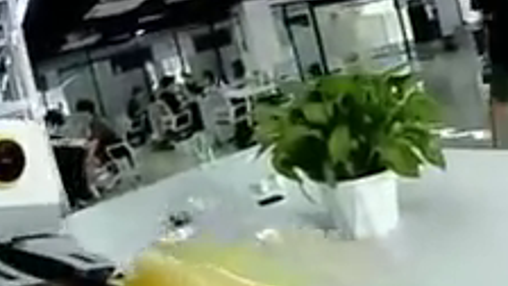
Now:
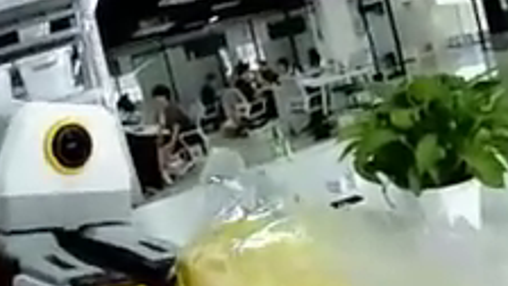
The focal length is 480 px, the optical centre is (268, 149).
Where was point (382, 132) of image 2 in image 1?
[296, 128]
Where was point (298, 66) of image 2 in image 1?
[223, 78]
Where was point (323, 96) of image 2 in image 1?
[248, 107]
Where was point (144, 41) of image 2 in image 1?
[70, 55]
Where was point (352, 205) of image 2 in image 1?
[274, 204]
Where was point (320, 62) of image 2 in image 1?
[245, 73]
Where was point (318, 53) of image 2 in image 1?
[243, 64]
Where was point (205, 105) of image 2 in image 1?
[131, 118]
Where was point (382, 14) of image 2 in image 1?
[307, 26]
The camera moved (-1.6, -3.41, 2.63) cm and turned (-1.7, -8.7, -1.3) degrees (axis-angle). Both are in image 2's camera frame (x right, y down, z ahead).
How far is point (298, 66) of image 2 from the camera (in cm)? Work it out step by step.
Same point in image 1: (223, 78)
Lens distortion: small
Corrected for the turn = (223, 78) rotated by (1.7, 8.7, 1.3) degrees = (298, 63)
Disparity in y = 63 − 66 = -3 px, too small to triangulate
Estimated depth ≈ 636.0 cm
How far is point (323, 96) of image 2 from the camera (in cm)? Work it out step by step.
Same point in image 1: (248, 107)
Lens distortion: small
Corrected for the turn = (248, 107) rotated by (1.7, 8.7, 1.3) degrees = (322, 93)
Disparity in y = 93 − 96 = -3 px, too small to triangulate
Estimated depth ≈ 606.1 cm
